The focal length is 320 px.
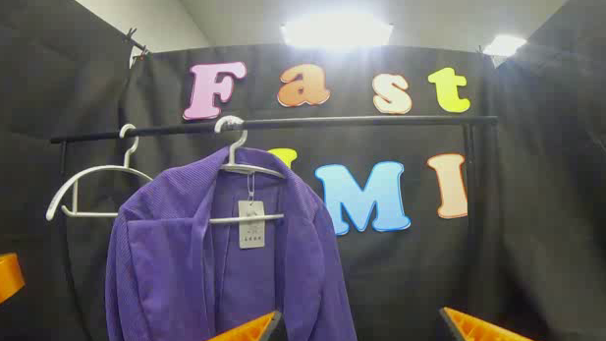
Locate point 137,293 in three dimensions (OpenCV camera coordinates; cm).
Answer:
(-23.6, 18.5, 36.1)

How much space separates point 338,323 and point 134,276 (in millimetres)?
400

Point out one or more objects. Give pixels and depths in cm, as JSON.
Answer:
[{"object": "tag", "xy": [251, 230], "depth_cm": 53.9}]

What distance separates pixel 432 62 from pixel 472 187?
2.415ft

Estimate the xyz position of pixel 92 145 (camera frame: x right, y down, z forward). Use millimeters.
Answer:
(-882, -111, 1095)

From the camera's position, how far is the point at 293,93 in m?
1.342

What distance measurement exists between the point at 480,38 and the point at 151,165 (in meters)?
3.378

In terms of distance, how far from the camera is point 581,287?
0.602 meters

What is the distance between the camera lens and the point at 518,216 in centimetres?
94.7

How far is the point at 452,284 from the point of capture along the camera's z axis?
1.021 meters

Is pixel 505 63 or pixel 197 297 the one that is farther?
pixel 505 63

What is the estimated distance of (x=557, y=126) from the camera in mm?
808

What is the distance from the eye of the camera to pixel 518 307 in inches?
34.36

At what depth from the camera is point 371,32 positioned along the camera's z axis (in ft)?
9.702

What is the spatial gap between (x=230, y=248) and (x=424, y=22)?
3.117 m

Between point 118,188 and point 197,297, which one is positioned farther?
point 118,188

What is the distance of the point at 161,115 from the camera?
1.307m
